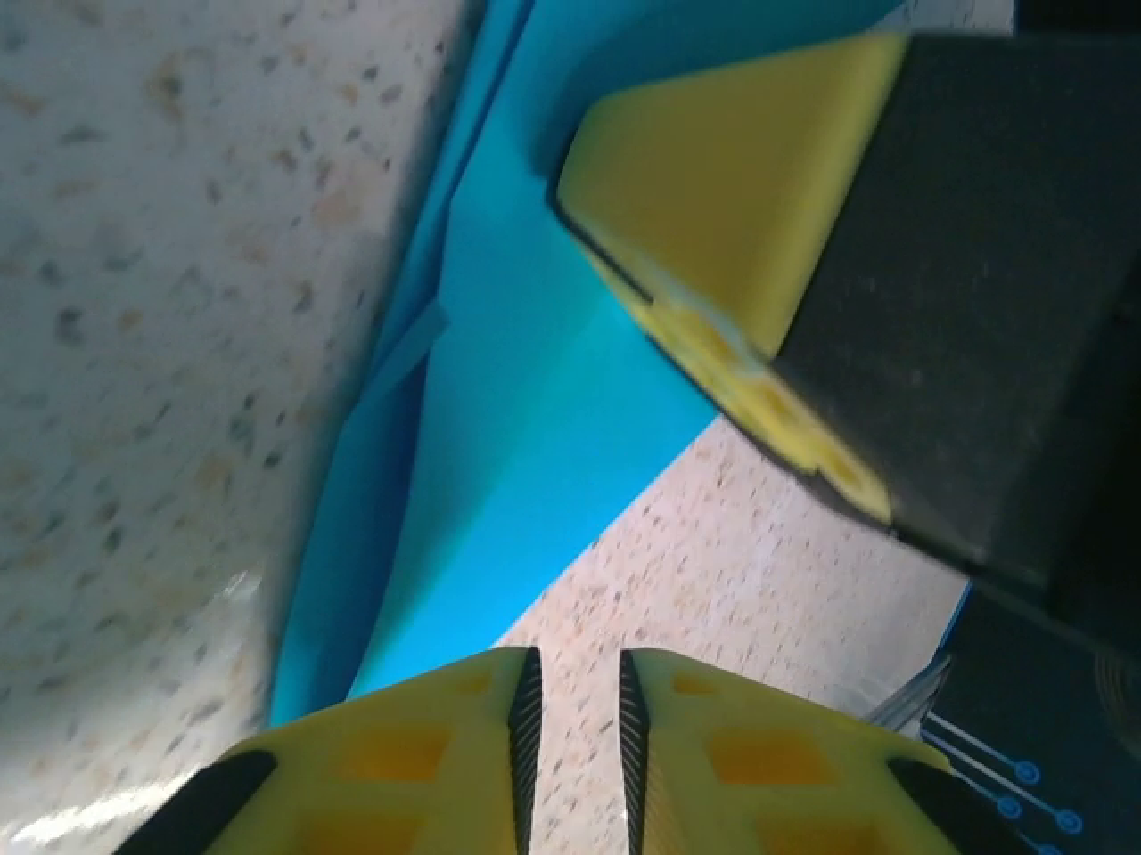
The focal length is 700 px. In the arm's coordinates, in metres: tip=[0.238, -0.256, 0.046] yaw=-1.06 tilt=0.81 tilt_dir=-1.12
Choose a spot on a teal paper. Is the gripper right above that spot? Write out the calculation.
Teal paper: at (557, 414)
Where the gripper would land: (425, 560)
Gap right in the picture ≈ 0.030 m
Gap up in the picture ≈ 0.016 m
Picture right, in the arm's axes = (cos(yaw), sin(yaw)) = (cos(-1.06), sin(-1.06)) = (0.489, -0.872)
Picture up, in the arm's axes = (-sin(yaw), cos(yaw)) = (0.872, 0.489)
Move = gap right * picture right + gap up * picture up = 0.030 * (0.489, -0.872) + 0.016 * (0.872, 0.489) = (0.029, -0.018) m
Goal = tip + move = (0.238, -0.256) + (0.029, -0.018) = (0.267, -0.274) m
Distance to move = sqrt(0.029^2 + (-0.018)^2) = 0.034 m
Lined up (within 0.02 m)? 0.034 >= 0.02, so no
